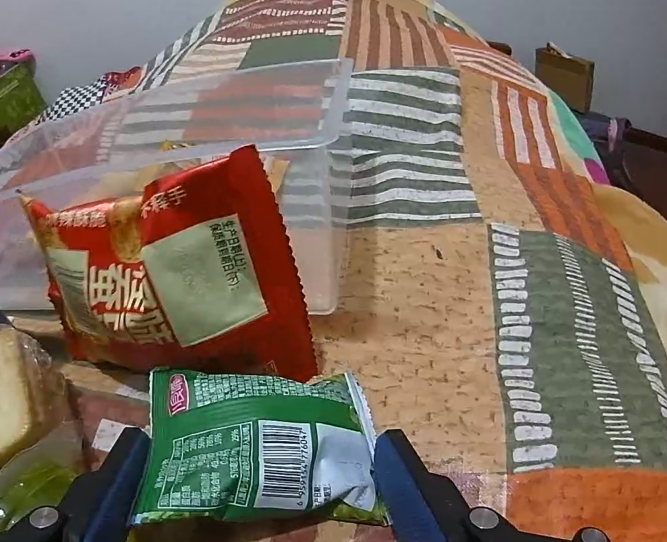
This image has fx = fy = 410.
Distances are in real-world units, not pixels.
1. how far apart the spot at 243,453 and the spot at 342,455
Straight line: 2.8 centimeters.
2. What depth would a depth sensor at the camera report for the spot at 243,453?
Maybe 9.5 centimeters.
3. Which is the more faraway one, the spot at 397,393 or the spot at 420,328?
It would be the spot at 420,328.
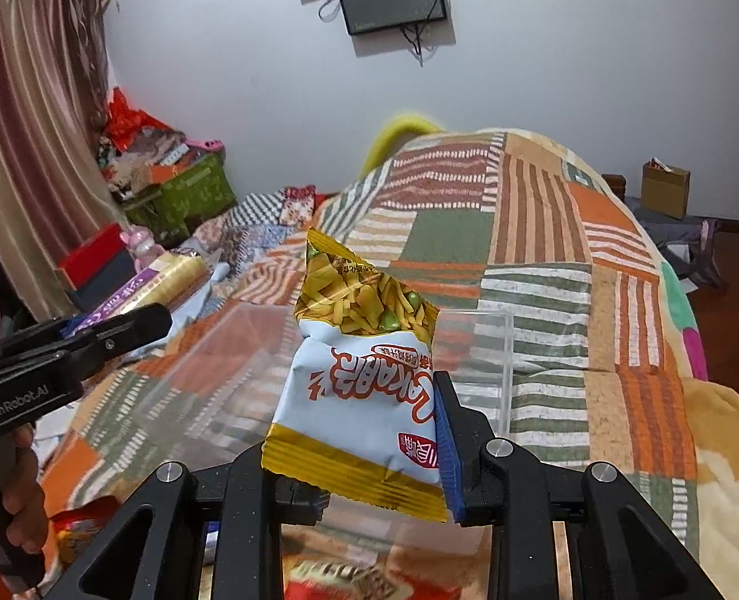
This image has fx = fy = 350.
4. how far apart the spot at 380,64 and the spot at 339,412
Straight line: 152.3 centimeters.
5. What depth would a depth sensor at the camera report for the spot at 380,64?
Maybe 122.2 centimeters.
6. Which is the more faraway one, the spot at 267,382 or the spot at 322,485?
It would be the spot at 267,382.
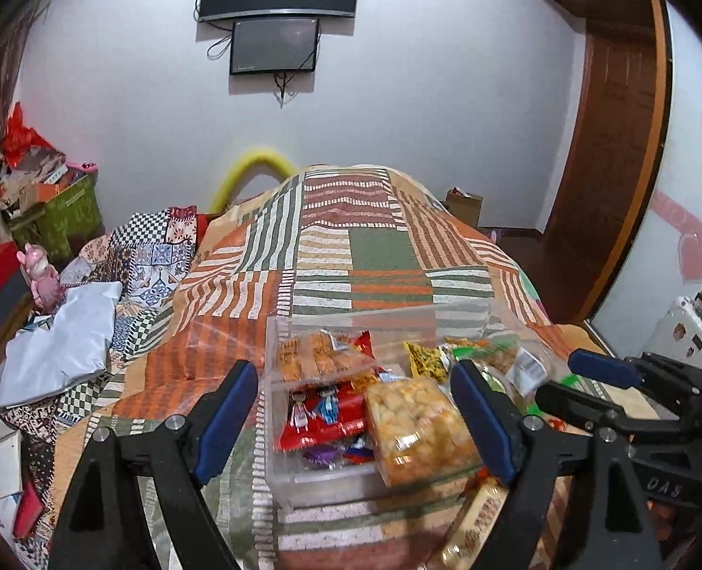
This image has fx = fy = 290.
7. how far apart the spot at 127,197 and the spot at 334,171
Straight line: 134.0 centimeters.
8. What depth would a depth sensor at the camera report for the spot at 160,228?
Maybe 75.7 centimeters.
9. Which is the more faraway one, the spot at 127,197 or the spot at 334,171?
It would be the spot at 127,197.
